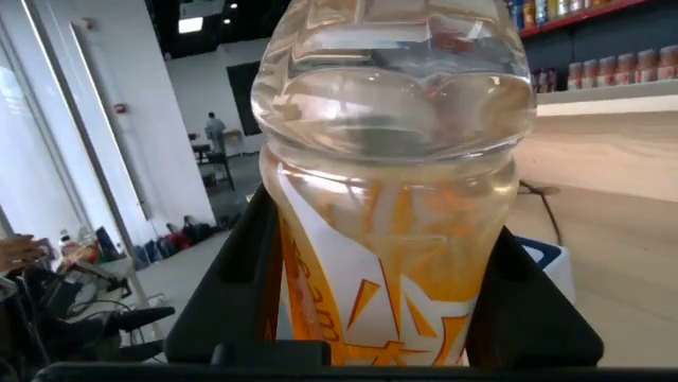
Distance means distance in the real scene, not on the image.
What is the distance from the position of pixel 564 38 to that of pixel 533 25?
0.251 meters

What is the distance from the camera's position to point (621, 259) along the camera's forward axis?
417 millimetres

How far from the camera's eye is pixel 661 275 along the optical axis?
14.80 inches

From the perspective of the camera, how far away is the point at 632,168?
555 millimetres

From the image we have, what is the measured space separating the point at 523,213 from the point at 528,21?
1850 millimetres

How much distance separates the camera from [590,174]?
2.041 ft

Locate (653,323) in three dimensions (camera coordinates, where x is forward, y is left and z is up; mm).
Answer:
(321, -299, -124)

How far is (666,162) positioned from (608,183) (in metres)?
0.092

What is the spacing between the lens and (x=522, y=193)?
67.7 cm

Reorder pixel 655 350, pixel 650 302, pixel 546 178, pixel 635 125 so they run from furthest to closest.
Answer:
pixel 546 178 → pixel 635 125 → pixel 650 302 → pixel 655 350

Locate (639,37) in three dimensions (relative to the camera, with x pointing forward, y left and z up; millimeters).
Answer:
(1707, -1523, 776)

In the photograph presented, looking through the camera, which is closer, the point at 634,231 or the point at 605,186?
the point at 634,231

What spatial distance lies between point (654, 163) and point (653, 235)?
0.487ft

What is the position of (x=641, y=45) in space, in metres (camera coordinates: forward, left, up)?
(1.709, -1.535, 0.739)

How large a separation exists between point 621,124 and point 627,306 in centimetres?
34.6

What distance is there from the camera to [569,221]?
0.534m

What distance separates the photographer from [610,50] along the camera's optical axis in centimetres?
182.7

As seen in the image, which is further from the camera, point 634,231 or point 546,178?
point 546,178

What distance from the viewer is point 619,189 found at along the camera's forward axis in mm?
581

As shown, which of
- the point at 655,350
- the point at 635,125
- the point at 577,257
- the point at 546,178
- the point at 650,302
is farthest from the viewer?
the point at 546,178

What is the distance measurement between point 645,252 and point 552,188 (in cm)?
26.3

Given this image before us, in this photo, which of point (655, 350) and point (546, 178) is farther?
point (546, 178)

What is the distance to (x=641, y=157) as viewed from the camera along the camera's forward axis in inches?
21.26
